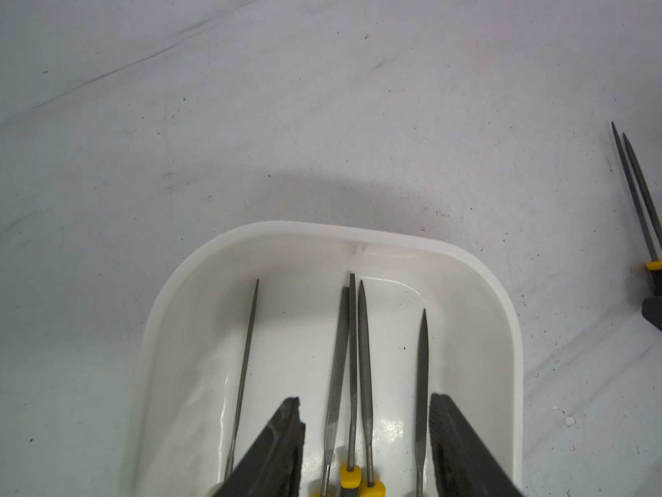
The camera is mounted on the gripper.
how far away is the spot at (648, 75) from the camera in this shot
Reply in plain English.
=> From where the picture was taken, the spot at (648, 75) is about 0.231 metres away.
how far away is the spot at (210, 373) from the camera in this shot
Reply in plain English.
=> From where the picture was taken, the spot at (210, 373) is about 0.172 metres away.
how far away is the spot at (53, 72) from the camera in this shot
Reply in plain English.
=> From where the picture was taken, the spot at (53, 72) is about 0.184 metres away.
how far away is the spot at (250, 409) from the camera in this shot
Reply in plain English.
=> From where the picture was taken, the spot at (250, 409) is about 0.172 metres away.
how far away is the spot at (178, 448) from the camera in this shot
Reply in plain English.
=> From where the picture was taken, the spot at (178, 448) is about 0.167 metres away.
